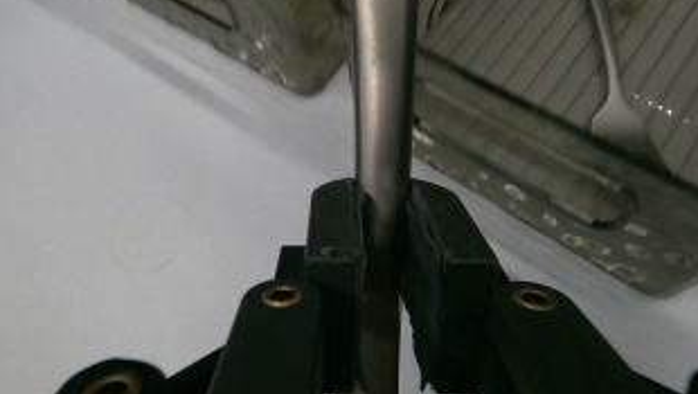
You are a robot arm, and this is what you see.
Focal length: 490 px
The camera depth at the fork at pixel (609, 48) is 23.2 cm.
Relative to the camera, the spot at pixel (97, 16) sits at a depth of 28.6 cm.
The distance from the camera to the spot at pixel (588, 280) is 19.4 cm.
The spot at pixel (167, 329) appears at a camera distance of 20.6 cm.
Of the spot at pixel (5, 336) and the spot at pixel (334, 257), the more remote from the camera is the spot at pixel (5, 336).
As the crow flies, the fork at pixel (609, 48) to the spot at pixel (588, 280) is 11.3 cm.
The distance of the spot at pixel (629, 264) from the spot at pixel (97, 16) is about 30.4 cm.
